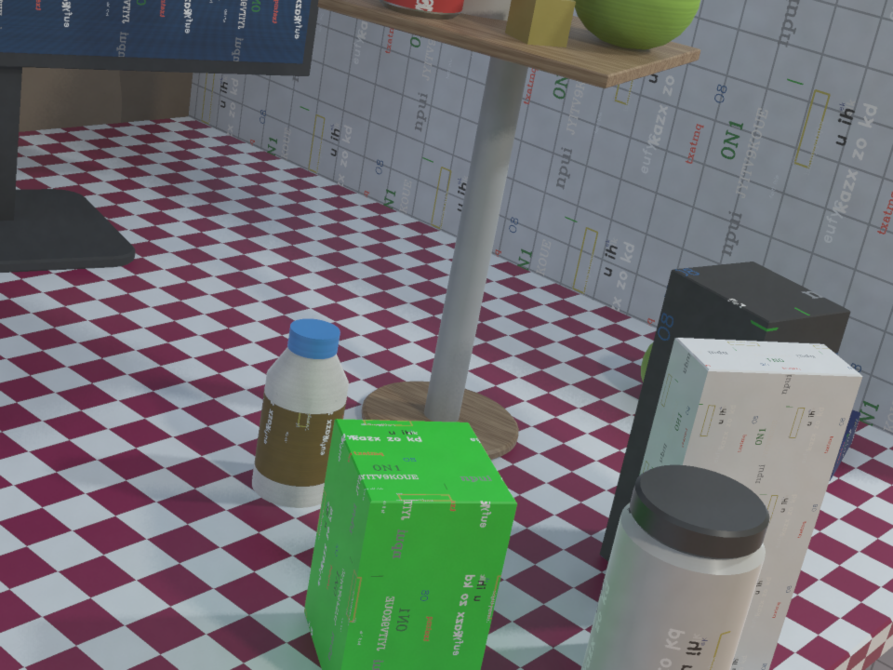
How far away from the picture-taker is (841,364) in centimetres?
70.4

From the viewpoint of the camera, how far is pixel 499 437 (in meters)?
0.965

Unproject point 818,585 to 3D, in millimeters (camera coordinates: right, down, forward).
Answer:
(234, 158, 870)

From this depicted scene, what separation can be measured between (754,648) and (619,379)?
1.274ft

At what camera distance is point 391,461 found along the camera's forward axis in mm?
671

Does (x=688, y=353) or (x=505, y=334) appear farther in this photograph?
(x=505, y=334)

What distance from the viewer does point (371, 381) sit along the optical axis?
1.033 metres

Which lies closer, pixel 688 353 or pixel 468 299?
pixel 688 353

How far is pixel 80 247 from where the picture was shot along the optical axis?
1148 millimetres

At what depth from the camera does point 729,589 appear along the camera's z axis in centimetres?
62.5

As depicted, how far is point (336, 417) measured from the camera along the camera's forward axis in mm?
834

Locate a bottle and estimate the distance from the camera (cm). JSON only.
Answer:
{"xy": [299, 416], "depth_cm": 82.2}

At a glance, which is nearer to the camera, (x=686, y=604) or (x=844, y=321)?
(x=686, y=604)

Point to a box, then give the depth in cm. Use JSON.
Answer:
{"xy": [406, 547], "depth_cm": 64.9}

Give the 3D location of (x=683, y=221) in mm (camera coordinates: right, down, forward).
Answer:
(205, -99, 1198)

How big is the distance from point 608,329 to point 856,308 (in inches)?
8.44

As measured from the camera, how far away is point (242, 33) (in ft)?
3.963

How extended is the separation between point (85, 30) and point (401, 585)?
0.661 metres

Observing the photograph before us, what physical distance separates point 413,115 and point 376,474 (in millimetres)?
775
